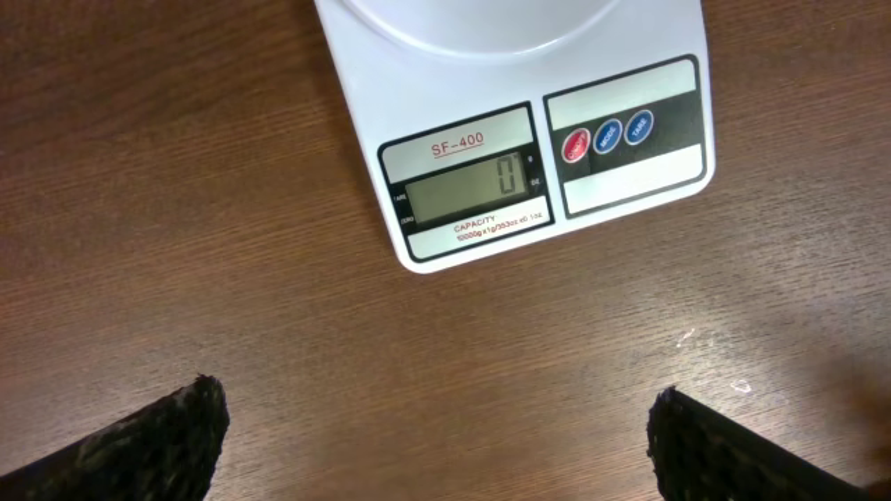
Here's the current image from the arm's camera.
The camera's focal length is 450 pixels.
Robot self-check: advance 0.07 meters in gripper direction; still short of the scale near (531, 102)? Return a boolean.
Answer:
true
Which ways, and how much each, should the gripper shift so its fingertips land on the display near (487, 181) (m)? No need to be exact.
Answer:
0.02 meters right / 0.01 meters up / 0.12 meters forward
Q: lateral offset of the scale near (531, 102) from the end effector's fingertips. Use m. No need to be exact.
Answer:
0.04 meters right
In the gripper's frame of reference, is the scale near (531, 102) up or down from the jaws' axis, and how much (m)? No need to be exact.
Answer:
0.04 meters up
